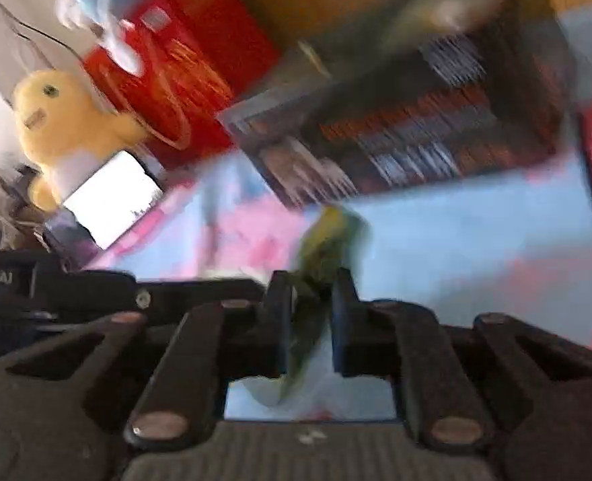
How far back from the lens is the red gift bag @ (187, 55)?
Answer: About 48.7 centimeters
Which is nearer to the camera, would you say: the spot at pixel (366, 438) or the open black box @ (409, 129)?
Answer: The spot at pixel (366, 438)
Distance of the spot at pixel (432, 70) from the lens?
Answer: About 21.3 centimeters
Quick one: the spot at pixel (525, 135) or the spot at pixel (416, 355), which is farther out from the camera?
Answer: The spot at pixel (525, 135)
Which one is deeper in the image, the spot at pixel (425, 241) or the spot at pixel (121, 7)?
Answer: The spot at pixel (121, 7)
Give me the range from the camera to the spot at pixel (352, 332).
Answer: About 9.5 centimeters
